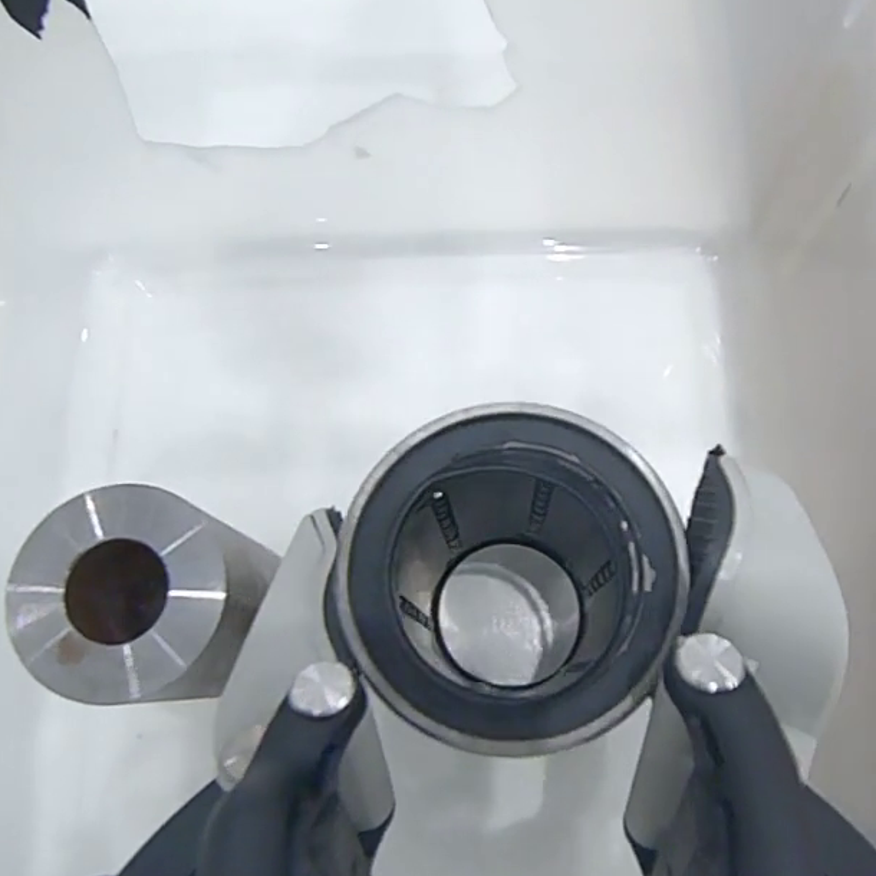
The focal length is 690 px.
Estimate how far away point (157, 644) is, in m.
0.12
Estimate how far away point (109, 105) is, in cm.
13.8
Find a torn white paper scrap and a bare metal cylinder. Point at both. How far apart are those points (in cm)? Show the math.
Torn white paper scrap: pixel (295, 13), depth ≈ 12.2 cm
Bare metal cylinder: pixel (111, 613), depth ≈ 12.3 cm
Gap in the image plane ≈ 11.4 cm
Depth gap = 12.3 − 12.2 = 0.1 cm
Total distance = √(gap in the image plane² + depth gap²) = √(11.4² + 0.1²) = 11.4 cm
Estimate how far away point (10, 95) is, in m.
0.13
